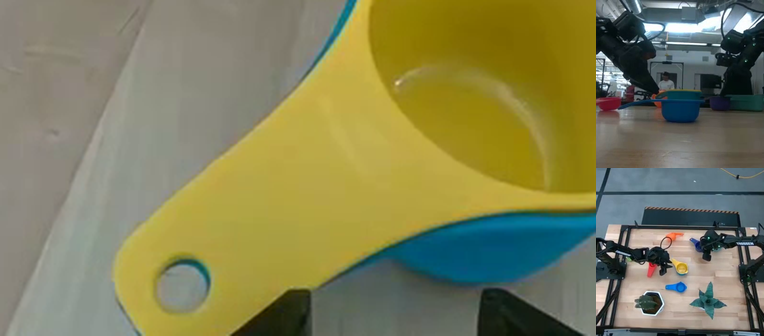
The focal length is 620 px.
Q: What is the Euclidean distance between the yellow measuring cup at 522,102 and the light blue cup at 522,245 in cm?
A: 6.6 centimeters
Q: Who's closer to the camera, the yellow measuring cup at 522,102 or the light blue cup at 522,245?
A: the light blue cup
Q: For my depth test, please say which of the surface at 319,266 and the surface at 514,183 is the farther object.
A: the surface at 514,183
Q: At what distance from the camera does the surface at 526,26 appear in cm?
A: 17.4 centimeters
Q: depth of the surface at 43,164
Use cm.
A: 17.4 centimeters
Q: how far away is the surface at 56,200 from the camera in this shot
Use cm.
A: 16.8 centimeters
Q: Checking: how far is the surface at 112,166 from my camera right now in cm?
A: 17.6 centimeters
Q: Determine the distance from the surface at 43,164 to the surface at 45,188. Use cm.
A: 0.8 centimeters
